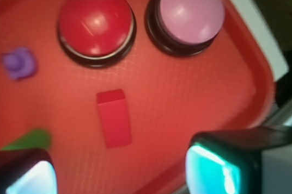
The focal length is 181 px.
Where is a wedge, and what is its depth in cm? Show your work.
Pixel: (114, 117)
Edges: (109, 90), (120, 145)
Span in the image = √((120 - 109)² + (145 - 90)²) = 56 px
True span ≈ 6.5 cm
Distance = focal length × true span / span in the image = 181 × 6.5 / 56 = 21.0 cm
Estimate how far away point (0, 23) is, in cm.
20.2
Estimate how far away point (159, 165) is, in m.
0.216
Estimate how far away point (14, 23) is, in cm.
20.3
